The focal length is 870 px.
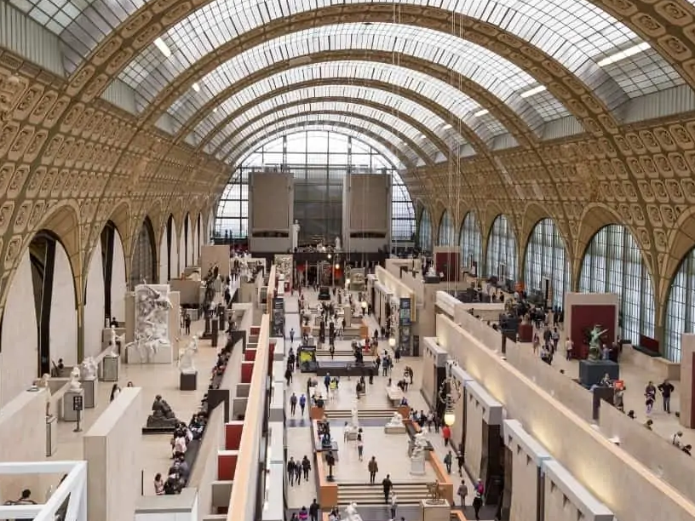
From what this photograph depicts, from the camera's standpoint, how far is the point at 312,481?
31.7 metres

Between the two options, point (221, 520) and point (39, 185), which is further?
point (39, 185)

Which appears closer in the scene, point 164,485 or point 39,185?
point 164,485

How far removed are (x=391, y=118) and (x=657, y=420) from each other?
51735 mm

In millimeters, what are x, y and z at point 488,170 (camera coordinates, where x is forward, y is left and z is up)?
(61075, -9829, 6270)

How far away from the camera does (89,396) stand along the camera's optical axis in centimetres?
2664

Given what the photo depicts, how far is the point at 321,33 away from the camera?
4440cm

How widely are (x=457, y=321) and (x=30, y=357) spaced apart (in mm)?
19436

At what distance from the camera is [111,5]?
23.4 m

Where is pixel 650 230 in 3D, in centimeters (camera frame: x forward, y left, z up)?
(3969, -1367, 136)

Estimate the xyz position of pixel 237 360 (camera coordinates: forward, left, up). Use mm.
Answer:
(31027, 3956, -3588)

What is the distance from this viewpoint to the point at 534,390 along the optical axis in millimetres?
25658

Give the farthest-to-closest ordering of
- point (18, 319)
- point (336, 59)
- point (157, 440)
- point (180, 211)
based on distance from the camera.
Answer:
point (180, 211)
point (336, 59)
point (18, 319)
point (157, 440)

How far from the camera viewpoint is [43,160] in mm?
25354

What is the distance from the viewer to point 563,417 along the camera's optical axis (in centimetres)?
2289

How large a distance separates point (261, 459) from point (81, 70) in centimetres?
1222

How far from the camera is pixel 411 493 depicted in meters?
30.0

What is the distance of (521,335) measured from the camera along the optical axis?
42.6 meters

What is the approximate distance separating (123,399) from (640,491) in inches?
443

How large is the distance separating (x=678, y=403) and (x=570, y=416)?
33.7 feet

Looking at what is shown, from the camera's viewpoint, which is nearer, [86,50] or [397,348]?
[86,50]

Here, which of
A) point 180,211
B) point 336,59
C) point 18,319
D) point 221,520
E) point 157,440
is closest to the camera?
point 221,520

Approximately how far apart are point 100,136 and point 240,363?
9501mm
